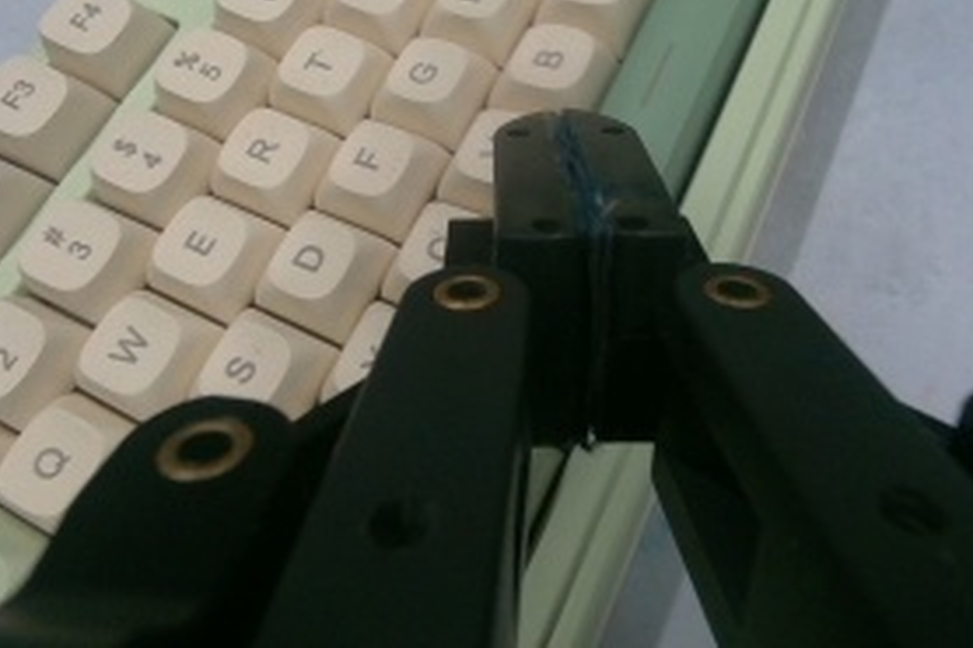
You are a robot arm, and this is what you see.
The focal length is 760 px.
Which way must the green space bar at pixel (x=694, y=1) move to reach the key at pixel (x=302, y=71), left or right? Left.
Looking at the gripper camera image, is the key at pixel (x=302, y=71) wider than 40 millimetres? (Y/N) N.
